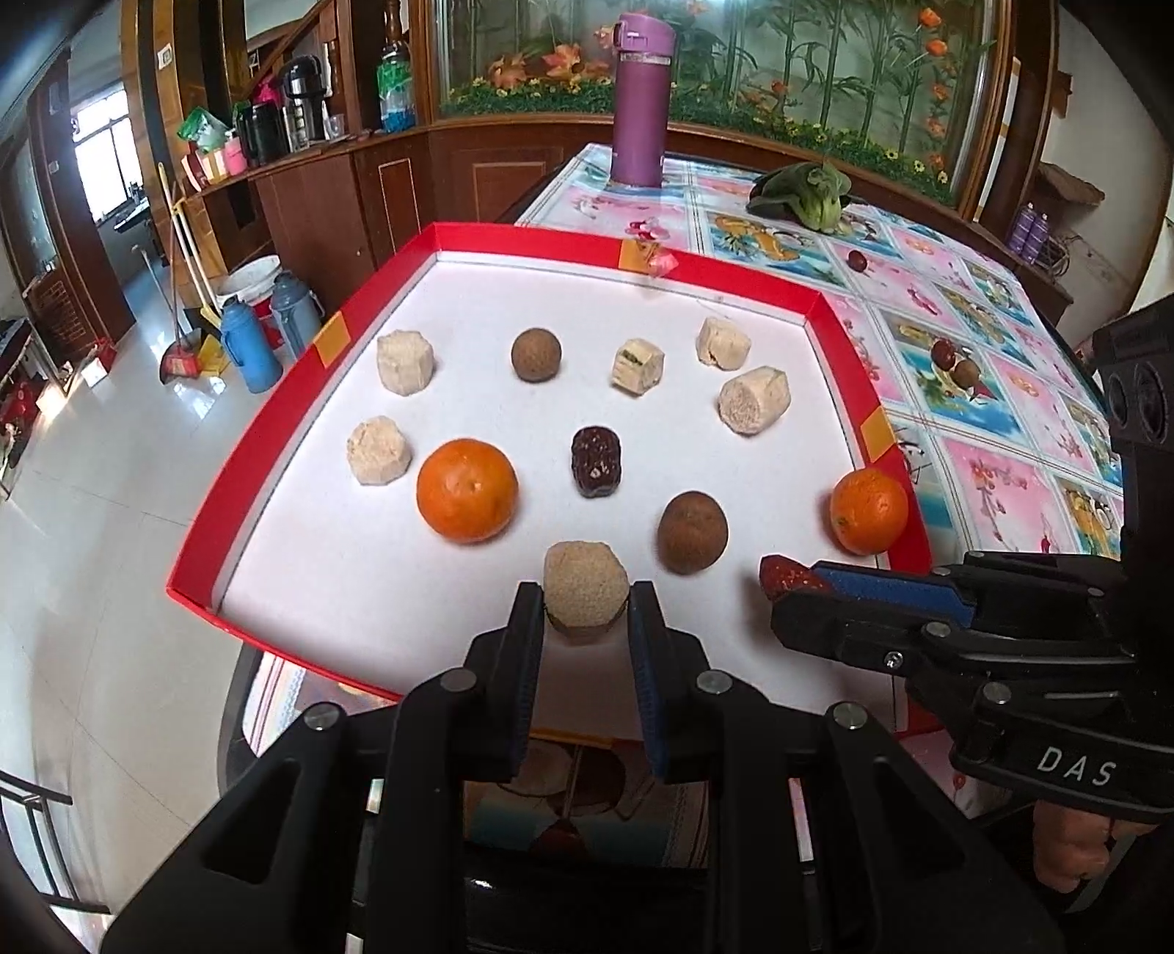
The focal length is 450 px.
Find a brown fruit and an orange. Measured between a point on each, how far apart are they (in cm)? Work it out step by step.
Brown fruit: pixel (695, 531), depth ≈ 13.6 cm
Orange: pixel (467, 488), depth ≈ 13.0 cm
Offset in the image plane ≈ 7.0 cm
Depth offset = 13.6 − 13.0 = 0.6 cm
Straight-line distance = √(offset in the image plane² + depth offset²) = √(7.0² + 0.6²) = 7.0 cm
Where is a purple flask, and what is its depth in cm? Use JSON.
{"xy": [642, 166], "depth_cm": 42.4}
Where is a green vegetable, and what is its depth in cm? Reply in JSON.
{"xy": [808, 190], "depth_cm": 36.1}
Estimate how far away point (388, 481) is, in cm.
15.9
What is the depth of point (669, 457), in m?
0.178
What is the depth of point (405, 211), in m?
1.157
